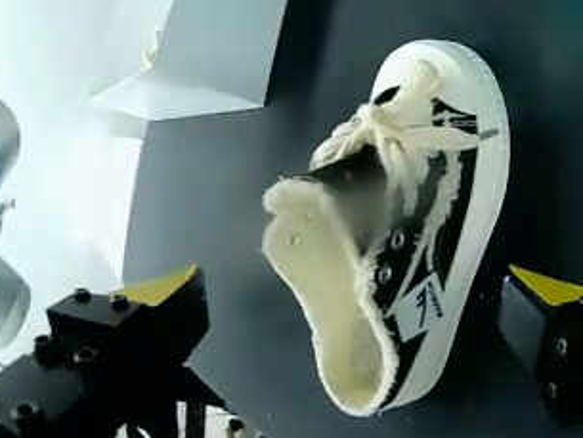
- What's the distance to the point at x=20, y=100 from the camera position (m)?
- approximately 1.242 metres
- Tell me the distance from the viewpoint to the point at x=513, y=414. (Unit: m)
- approximately 0.210 metres
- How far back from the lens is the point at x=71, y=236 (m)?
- approximately 1.495 metres
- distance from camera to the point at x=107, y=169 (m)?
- approximately 1.505 metres
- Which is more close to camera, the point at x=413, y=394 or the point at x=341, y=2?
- the point at x=413, y=394
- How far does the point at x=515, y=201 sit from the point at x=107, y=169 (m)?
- approximately 1.565 metres
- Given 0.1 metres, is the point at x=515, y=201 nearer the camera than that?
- no
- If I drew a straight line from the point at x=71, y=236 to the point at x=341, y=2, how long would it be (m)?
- approximately 1.518 metres
